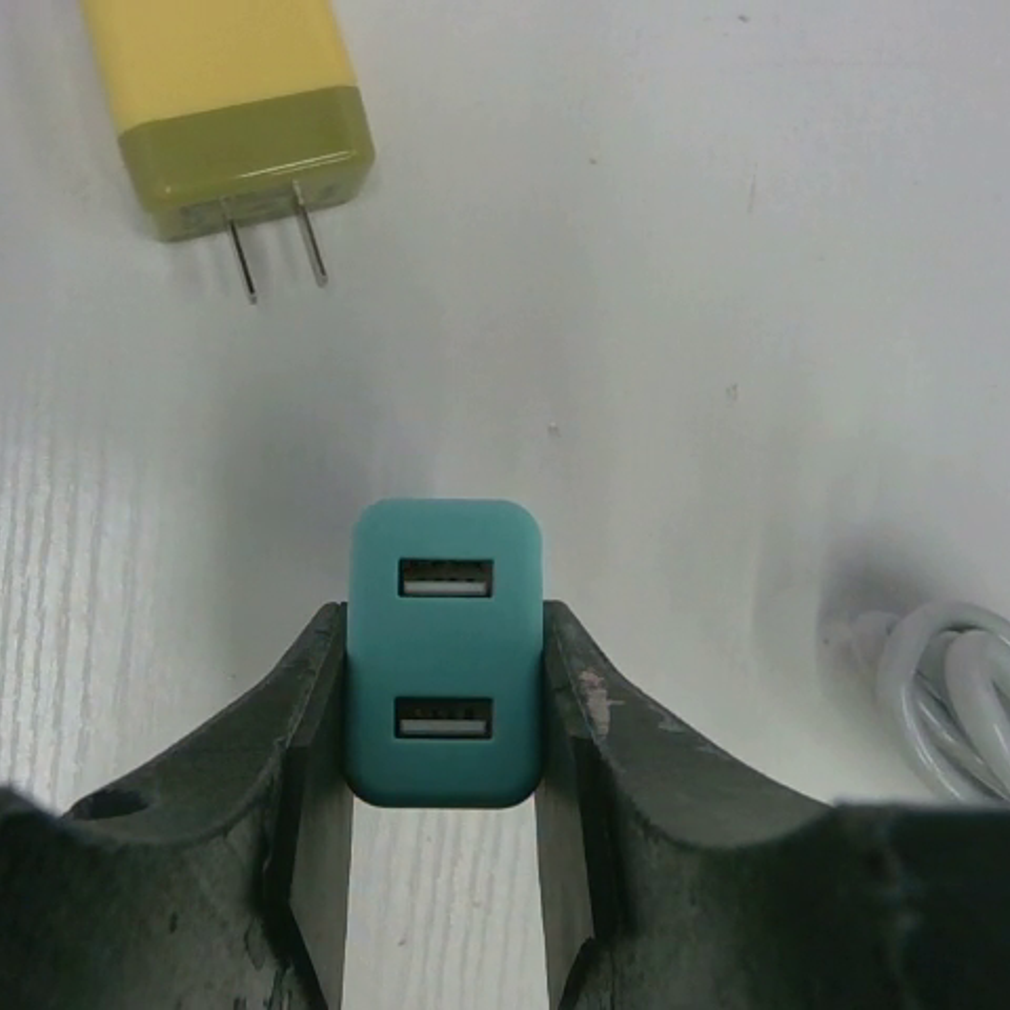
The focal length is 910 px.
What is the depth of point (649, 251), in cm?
19.6
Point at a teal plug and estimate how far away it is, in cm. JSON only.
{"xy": [449, 556], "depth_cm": 11.6}
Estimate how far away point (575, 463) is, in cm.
19.4
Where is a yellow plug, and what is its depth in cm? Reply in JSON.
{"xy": [232, 89], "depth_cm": 14.6}
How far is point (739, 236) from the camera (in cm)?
20.2
